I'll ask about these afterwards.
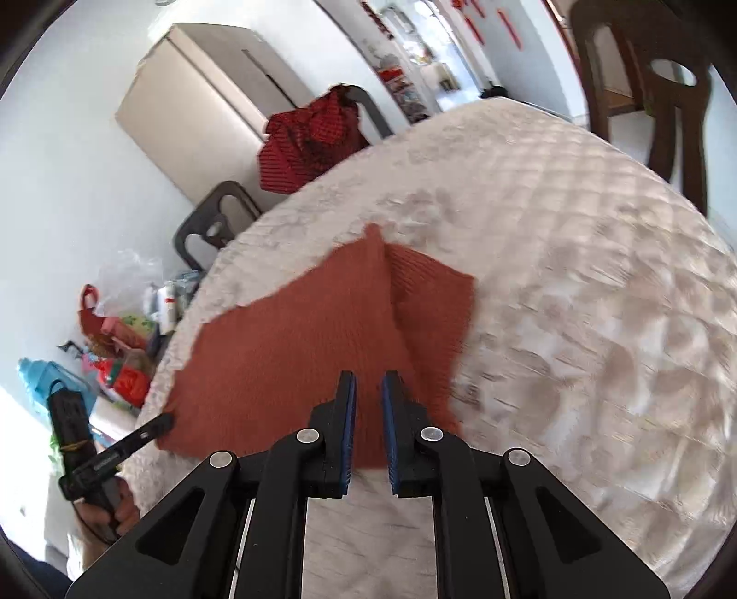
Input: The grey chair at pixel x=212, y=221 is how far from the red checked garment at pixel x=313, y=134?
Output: 0.478 metres or so.
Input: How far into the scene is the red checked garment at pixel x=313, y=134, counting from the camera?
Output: Around 0.735 metres.
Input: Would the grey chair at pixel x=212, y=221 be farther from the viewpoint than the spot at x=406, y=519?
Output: Yes
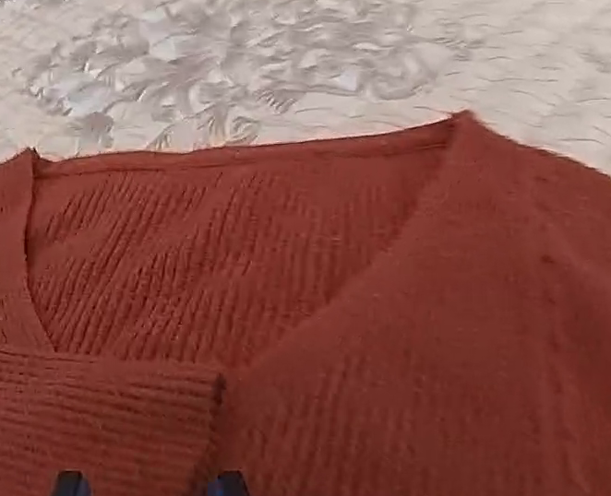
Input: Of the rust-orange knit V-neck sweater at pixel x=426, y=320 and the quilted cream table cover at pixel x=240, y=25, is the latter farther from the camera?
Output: Yes
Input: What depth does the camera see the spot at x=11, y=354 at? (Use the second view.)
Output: Approximately 0.157 metres.
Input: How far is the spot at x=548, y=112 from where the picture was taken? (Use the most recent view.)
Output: The spot at x=548, y=112 sits about 0.215 metres away.
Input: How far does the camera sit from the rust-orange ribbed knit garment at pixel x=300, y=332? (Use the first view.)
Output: 0.222 metres from the camera.
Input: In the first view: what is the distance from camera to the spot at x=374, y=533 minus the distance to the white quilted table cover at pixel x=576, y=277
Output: That's about -0.021 metres.
